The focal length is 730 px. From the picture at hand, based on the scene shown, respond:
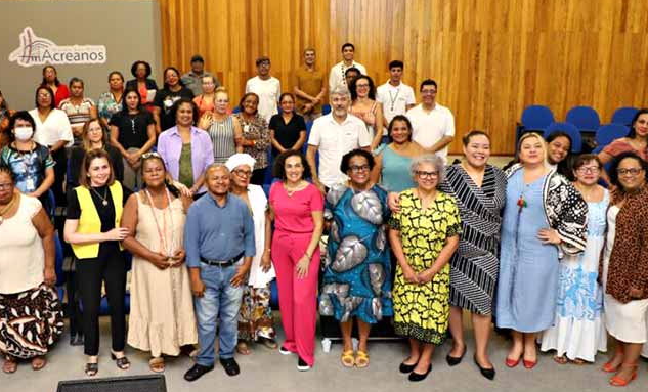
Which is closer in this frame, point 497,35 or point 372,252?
point 372,252

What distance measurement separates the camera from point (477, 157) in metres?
4.82

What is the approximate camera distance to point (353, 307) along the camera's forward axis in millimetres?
5085

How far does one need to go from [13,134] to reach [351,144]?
9.69 feet

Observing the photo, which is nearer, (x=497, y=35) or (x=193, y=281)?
(x=193, y=281)

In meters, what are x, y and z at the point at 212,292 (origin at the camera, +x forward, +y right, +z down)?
(4.93, -0.76, 0.66)

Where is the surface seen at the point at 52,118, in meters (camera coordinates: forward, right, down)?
(7.03, -2.67, -0.77)

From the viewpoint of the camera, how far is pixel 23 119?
5.82m

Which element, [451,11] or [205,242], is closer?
[205,242]

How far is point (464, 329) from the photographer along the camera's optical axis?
232 inches

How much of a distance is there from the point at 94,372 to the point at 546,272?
3161mm

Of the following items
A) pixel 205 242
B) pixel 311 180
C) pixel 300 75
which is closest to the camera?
pixel 205 242

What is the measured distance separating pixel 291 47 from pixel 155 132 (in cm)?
477

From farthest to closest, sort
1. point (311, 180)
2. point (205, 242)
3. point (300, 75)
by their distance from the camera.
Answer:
point (300, 75)
point (311, 180)
point (205, 242)

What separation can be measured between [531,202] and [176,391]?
266 cm

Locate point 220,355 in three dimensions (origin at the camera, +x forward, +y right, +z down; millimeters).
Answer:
(5146, -736, 1137)

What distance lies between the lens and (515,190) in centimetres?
498

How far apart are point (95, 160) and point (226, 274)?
117 cm

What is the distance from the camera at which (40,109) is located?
23.0 ft

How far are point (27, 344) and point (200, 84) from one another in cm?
507

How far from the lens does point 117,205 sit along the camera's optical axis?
16.2 feet

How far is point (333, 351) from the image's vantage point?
17.7 ft

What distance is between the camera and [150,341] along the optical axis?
4998mm
